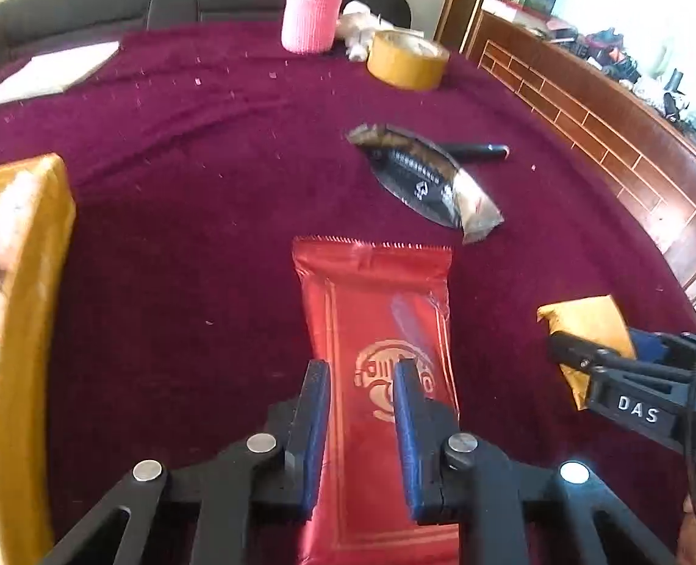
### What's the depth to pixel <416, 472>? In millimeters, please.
73 mm.

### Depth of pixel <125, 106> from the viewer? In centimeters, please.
30 cm.

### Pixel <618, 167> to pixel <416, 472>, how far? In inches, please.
40 in.

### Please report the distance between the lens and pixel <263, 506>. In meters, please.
0.06 m.

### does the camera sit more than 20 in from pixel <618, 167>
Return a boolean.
True

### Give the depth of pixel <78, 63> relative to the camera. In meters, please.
0.36 m.

